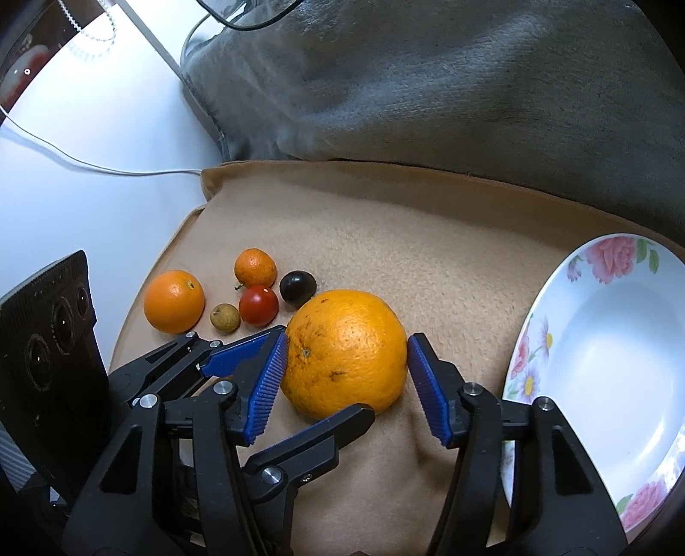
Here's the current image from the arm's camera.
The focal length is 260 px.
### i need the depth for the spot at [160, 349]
approx. 13.8 centimetres

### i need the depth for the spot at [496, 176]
approx. 14.5 centimetres

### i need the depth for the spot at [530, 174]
approx. 12.5 centimetres

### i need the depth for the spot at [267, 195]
approx. 28.8 centimetres

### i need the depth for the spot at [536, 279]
approx. 13.0 centimetres

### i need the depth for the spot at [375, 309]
approx. 12.0 centimetres

